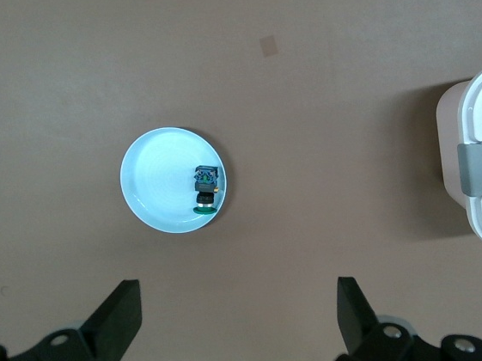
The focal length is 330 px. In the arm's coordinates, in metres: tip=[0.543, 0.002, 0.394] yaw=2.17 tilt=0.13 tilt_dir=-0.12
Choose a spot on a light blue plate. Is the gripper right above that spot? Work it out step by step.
Light blue plate: at (161, 161)
Going straight down, the gripper lands at: (277, 150)
Offset right in the image: about -0.202 m
Offset up in the image: about -0.017 m
Image right, in the arm's axes = (cos(yaw), sin(yaw)) = (cos(2.17), sin(2.17)) = (-0.564, 0.826)
Image up, in the arm's axes = (-sin(yaw), cos(yaw)) = (-0.826, -0.564)
Move = offset right * image right + offset up * image up = -0.202 * (-0.564, 0.826) + (-0.017) * (-0.826, -0.564) = (0.128, -0.157) m
Target = tip + move = (0.543, 0.002) + (0.128, -0.157) = (0.671, -0.155) m
Length of the move = sqrt(0.128^2 + (-0.157)^2) = 0.203 m
Lined up (within 0.02 m)? 0.203 >= 0.02, so no
